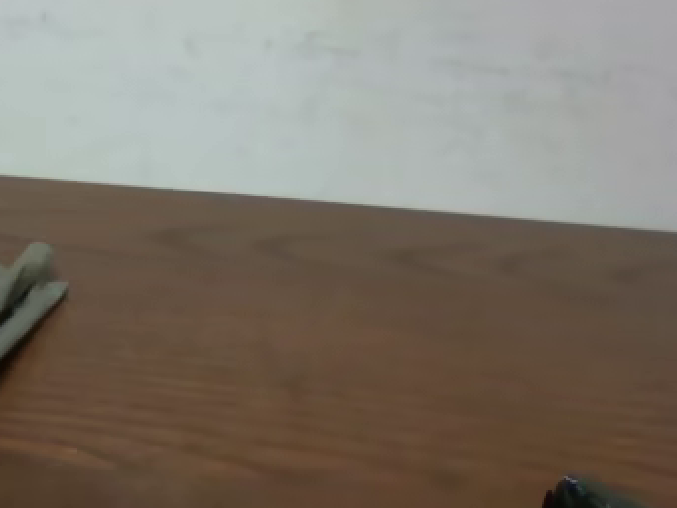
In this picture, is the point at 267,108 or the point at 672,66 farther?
the point at 672,66

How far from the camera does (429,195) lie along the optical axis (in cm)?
65.2

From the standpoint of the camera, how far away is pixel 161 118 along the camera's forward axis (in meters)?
0.574

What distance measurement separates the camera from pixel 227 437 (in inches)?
13.11

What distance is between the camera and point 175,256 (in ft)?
1.617

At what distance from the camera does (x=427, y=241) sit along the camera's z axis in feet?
1.962

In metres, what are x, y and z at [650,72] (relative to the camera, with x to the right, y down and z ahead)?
(0.274, -0.161, 0.628)

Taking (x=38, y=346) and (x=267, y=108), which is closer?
(x=38, y=346)

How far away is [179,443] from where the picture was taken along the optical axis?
32.3 cm

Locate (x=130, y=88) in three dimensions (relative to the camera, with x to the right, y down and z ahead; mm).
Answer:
(-185, -147, 558)

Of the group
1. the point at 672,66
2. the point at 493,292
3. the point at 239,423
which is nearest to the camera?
the point at 239,423

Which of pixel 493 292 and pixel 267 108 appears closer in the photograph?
pixel 493 292

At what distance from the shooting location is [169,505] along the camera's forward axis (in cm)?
28.7

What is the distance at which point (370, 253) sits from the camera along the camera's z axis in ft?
1.819

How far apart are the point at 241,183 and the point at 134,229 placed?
0.129 meters

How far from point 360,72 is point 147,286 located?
274 mm

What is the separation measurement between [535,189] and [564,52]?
12.9 cm

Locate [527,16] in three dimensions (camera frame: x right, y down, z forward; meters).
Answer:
(0.157, -0.201, 0.585)

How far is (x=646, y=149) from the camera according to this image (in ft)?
2.181

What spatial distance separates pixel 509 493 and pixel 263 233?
29.7 cm

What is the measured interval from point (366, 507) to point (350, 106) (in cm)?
38.2

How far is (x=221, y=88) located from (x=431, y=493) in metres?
0.390

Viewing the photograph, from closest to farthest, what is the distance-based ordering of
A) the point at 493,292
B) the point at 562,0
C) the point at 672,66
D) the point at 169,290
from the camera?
the point at 169,290
the point at 493,292
the point at 562,0
the point at 672,66
